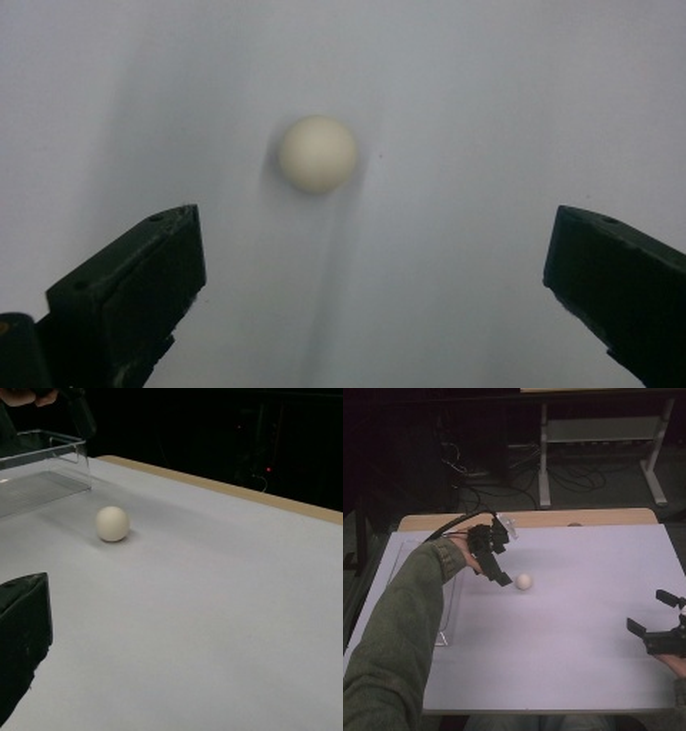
Where along the depth axis is the ball at (318,152), counting from the camera?
0.170 m.
What's the 3D distance the spot at (335,211) to the ball at (318,152)?
0.047 m.
How far do you reckon the spot at (567,47) is from the spot at (498,123)?
0.067 m.
What distance separates the spot at (163,151) from the spot at (219,76)?
0.056 m.
Distance from the spot at (537,231) to the spot at (510,241)?
0.018 m.
How much distance separates the camera from the spot at (163,151)?
0.206 m.
how far away is the spot at (335,211) from the camera in this shot
0.205 m.
